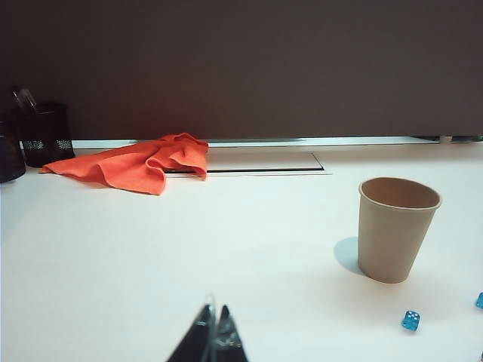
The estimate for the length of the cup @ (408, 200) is 11 cm.
